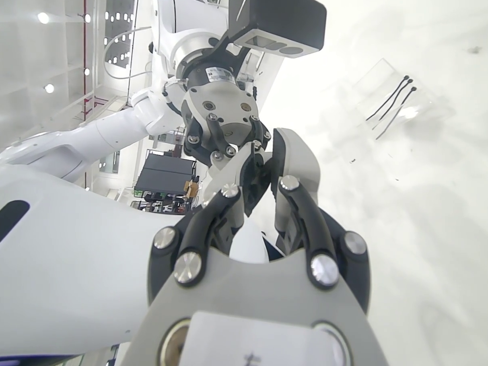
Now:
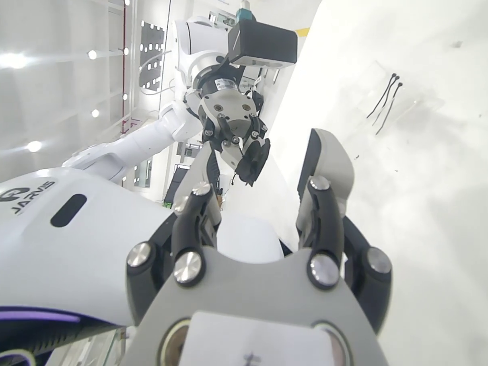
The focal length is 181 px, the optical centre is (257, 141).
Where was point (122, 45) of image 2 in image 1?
[83, 10]
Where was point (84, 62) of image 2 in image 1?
[33, 25]
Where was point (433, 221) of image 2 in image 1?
[436, 237]
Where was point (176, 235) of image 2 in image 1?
on the gripper
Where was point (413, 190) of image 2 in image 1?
[416, 202]
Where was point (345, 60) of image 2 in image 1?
[344, 54]
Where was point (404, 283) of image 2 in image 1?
[400, 297]
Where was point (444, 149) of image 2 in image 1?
[453, 162]
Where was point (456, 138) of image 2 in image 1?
[467, 152]
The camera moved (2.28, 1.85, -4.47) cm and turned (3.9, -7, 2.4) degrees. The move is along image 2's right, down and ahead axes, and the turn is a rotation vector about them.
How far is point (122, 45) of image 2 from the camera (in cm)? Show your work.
In image 1: (83, 10)
Lens distortion: small
With the camera's turn undone = (83, 10) rotated by (-3.9, 7, -2.4) degrees = (123, 45)
Parallax in x = 123 − 122 = 1 px, too small to triangulate
Estimated depth ≈ 731.3 cm
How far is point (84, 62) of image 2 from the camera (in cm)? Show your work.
In image 1: (33, 25)
Lens distortion: small
With the camera's turn undone = (33, 25) rotated by (-3.9, 7, -2.4) degrees = (85, 62)
Parallax in x = 85 − 84 = 1 px, too small to triangulate
Estimated depth ≈ 603.0 cm
